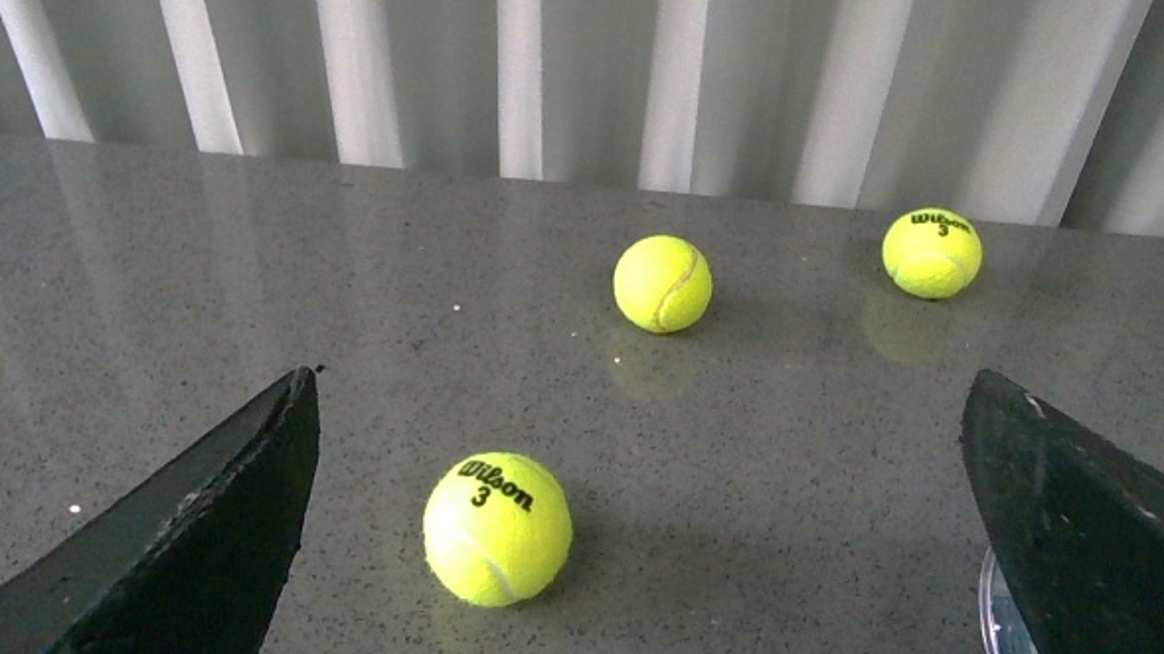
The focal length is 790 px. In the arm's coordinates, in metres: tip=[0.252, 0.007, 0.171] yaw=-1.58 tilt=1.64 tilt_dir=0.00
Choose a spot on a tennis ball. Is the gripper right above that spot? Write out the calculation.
Tennis ball: at (495, 520)
Going straight down, the gripper lands: below the picture
Offset right in the picture ≈ -0.034 m
Offset up in the picture ≈ 0.171 m
Picture right, in the arm's axes = (cos(yaw), sin(yaw)) = (cos(-1.58), sin(-1.58)) = (-0.009, -1.000)
Picture up, in the arm's axes = (-sin(yaw), cos(yaw)) = (1.000, -0.009)
Move = offset right × picture right + offset up × picture up = -0.034 × (-0.009, -1.000) + 0.171 × (1.000, -0.009) = (0.171, 0.032) m
New position = tip + move = (0.252, 0.007) + (0.171, 0.032) = (0.423, 0.039) m
Length of the move = √(0.171² + 0.032²) = 0.174 m
Lined up (within 0.02 m)? 0.174 ≥ 0.02, so no
